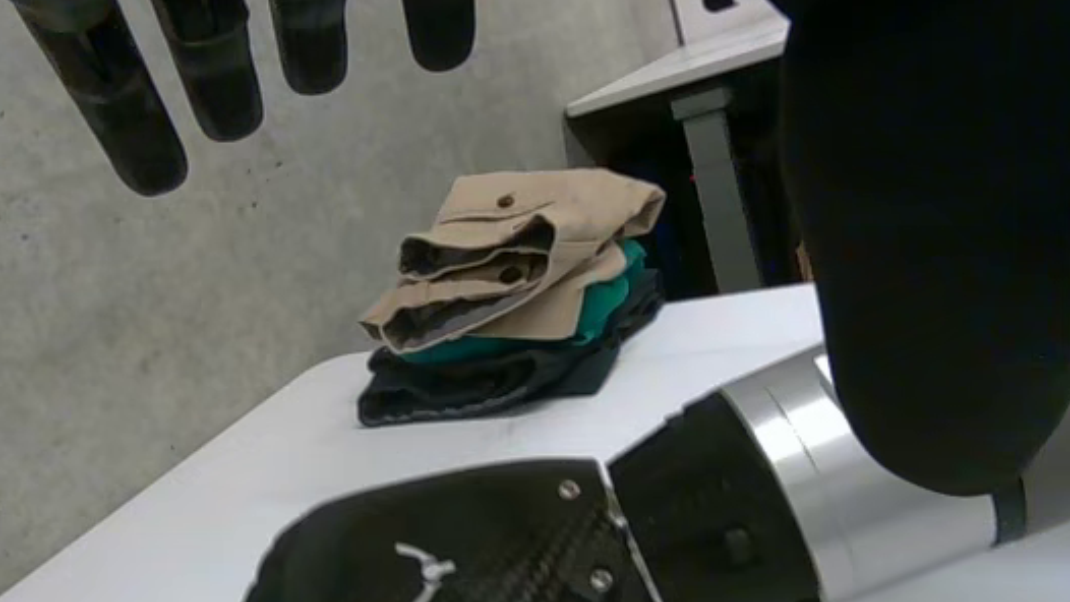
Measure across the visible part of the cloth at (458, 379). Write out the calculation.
Real size ≈ 27.1 cm
Opposite edges: (358, 409), (645, 324)
Size in the image = √((645 - 358)² + (409 - 324)²) = 299 px
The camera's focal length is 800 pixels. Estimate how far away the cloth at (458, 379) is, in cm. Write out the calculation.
Depth = focal length × real size / size in the image = 800 × 27.1 / 299 = 72.5 cm
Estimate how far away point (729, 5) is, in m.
2.279
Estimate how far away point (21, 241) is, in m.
0.712
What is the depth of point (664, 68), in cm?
199.5
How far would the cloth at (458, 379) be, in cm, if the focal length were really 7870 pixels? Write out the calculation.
Depth = focal length × real size / size in the image = 7870 × 27.1 / 299 = 713.3 cm
